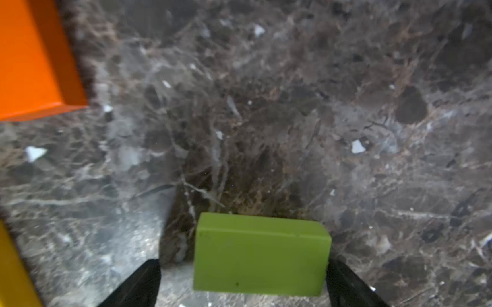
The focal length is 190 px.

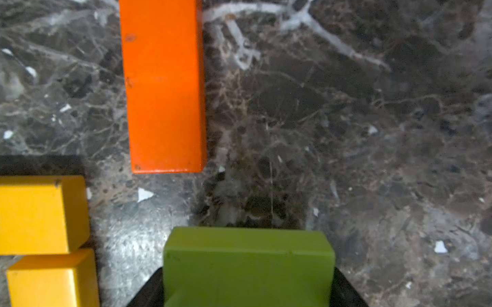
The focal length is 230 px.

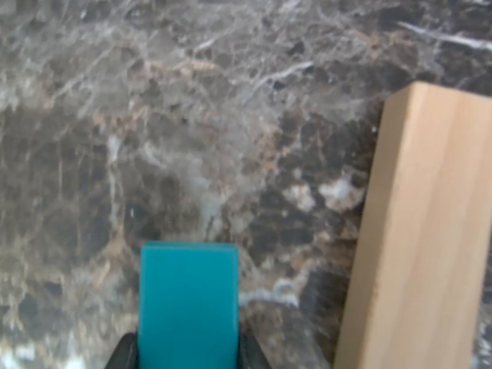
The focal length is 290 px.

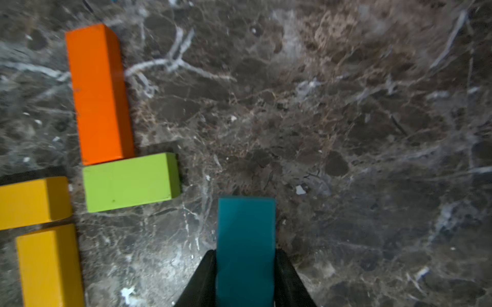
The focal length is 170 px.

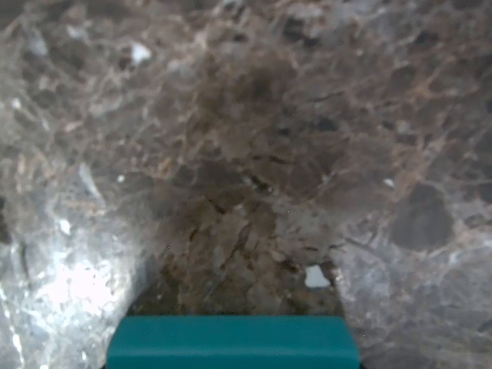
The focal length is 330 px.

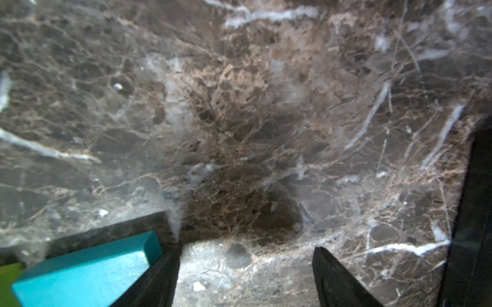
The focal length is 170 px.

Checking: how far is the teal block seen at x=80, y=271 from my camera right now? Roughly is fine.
It's about 82 mm away.
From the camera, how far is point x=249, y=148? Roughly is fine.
That's 96 mm.
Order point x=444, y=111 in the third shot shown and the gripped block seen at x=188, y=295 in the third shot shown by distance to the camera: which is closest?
The gripped block seen at x=188, y=295 in the third shot shown is the nearer one.
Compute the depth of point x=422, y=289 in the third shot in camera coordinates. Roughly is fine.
About 99 mm from the camera.
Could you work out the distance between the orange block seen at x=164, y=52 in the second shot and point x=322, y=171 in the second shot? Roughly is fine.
Approximately 85 mm.
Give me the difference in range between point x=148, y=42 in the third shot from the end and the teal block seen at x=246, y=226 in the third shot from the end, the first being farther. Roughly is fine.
Point x=148, y=42 in the third shot from the end is 46 mm farther back.
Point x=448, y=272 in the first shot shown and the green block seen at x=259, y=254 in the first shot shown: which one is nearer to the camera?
That's the green block seen at x=259, y=254 in the first shot shown.
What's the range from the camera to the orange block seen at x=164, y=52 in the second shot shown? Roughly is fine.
Close to 87 mm.
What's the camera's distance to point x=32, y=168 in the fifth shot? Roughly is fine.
Its depth is about 79 mm.
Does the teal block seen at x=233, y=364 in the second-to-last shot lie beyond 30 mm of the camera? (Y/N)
Y
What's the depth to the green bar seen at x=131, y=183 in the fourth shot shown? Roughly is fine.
Looks like 116 mm.
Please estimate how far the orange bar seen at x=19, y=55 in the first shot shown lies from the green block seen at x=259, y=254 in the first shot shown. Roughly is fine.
Somewhere around 112 mm.
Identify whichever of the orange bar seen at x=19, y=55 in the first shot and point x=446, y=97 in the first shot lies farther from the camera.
Probably point x=446, y=97 in the first shot.
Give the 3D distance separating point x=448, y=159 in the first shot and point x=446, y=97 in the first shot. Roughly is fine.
Around 29 mm.
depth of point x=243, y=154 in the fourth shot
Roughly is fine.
I'd say 126 mm.
